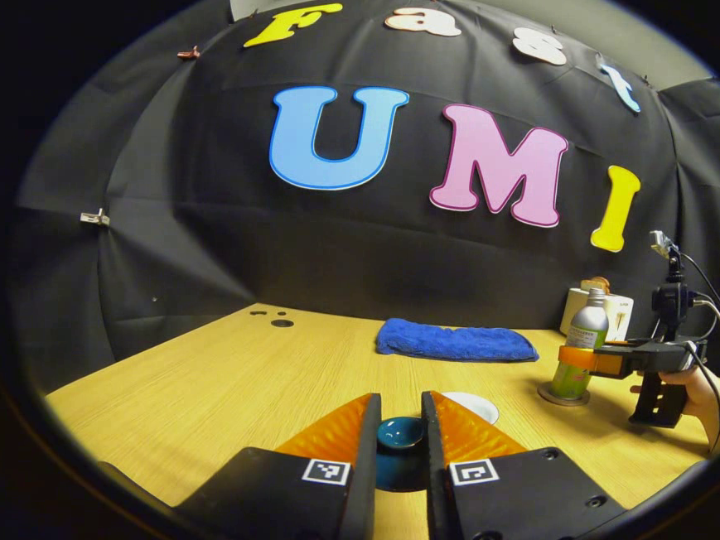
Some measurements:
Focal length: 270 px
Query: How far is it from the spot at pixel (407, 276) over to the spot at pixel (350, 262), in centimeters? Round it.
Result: 15
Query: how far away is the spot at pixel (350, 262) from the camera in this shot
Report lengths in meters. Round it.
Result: 0.68
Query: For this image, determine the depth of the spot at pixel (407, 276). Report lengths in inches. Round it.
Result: 27
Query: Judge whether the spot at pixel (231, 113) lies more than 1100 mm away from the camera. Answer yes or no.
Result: No.
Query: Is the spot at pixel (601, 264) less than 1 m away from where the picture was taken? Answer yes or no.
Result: Yes.
